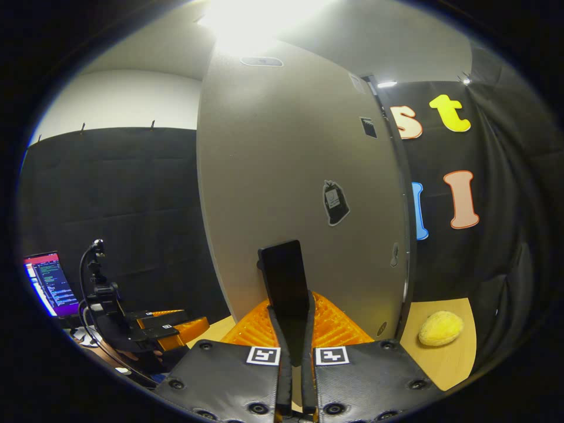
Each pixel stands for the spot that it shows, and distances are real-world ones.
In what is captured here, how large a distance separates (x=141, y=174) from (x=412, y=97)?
70.15 inches

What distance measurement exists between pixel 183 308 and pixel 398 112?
1.946 meters

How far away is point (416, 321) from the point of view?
0.489 m

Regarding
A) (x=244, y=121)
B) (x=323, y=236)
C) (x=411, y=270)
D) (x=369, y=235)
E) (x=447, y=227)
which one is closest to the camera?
(x=244, y=121)

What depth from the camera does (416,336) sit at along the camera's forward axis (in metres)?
0.400

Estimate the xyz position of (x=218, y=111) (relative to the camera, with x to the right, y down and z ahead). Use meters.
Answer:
(-0.050, -0.085, 0.119)

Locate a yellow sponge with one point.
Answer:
(441, 328)

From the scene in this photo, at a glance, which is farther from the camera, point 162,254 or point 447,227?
point 162,254

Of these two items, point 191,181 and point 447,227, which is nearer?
point 447,227

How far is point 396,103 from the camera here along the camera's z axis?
634 millimetres

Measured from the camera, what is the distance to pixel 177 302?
1.100 meters

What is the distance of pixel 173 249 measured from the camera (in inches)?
48.03

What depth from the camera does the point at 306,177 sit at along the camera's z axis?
0.165 metres

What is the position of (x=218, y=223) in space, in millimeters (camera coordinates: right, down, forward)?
(-42, 9, 118)

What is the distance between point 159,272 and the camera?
1.077 m

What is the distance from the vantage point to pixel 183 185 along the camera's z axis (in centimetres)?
127.7

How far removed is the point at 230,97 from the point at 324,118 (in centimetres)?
11.4

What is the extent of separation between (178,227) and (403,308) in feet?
4.672
